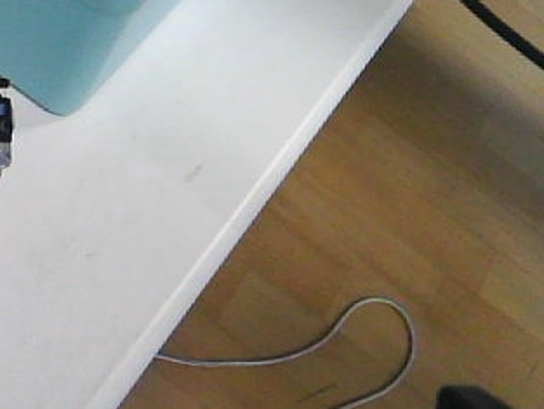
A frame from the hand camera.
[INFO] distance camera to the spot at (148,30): 0.4 meters
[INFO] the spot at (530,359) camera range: 1.5 meters
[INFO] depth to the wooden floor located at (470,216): 1.6 meters
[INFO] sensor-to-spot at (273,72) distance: 0.5 meters
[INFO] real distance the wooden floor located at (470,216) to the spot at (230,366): 0.6 meters
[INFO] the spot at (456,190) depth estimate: 1.6 meters
